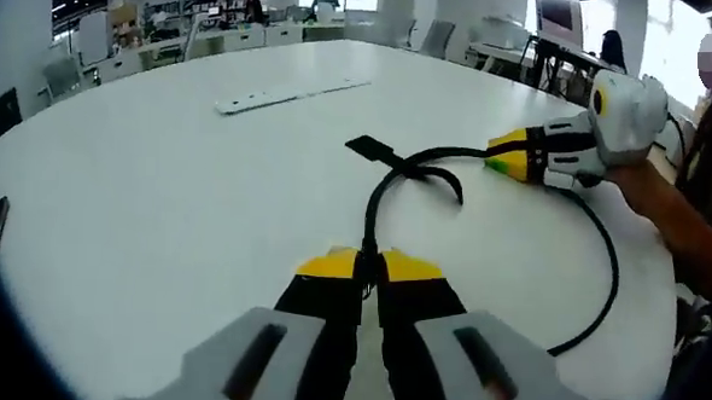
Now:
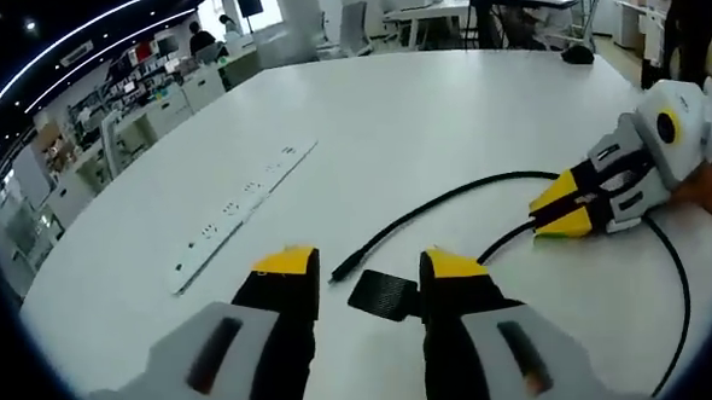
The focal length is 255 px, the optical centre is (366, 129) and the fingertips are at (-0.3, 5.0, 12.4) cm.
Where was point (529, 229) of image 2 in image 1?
[482, 157]
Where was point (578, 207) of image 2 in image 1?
[521, 149]
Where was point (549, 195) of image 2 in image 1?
[505, 138]
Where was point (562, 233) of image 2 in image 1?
[504, 165]
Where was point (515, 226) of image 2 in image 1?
[473, 149]
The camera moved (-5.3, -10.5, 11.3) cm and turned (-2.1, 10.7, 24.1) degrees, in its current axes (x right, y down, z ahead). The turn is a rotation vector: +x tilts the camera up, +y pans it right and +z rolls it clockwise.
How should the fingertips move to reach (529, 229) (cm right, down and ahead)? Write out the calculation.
In image 1: (482, 157)
Lens distortion: too large to triangulate
Estimated depth ~ 16.5 cm
Right of the camera ~ 13.2 cm
Down from the camera ~ 8.1 cm
Offset = (right, down, depth) - fingertips = (13.2, 8.1, 16.5) - (-0.3, 5.0, 12.4) = (13.5, 3.1, 4.1) cm
Is that point where the fingertips would close? no
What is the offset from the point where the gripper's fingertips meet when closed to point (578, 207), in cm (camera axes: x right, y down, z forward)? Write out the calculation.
In image 1: (521, 149)
Lens distortion: too large to triangulate
Estimated depth ~ 14.0 cm
Right of the camera ~ 16.5 cm
Down from the camera ~ 6.0 cm
Offset = (right, down, depth) - fingertips = (16.5, 6.0, 14.0) - (-0.3, 5.0, 12.4) = (16.8, 1.0, 1.6) cm
Is that point where the fingertips would close? no
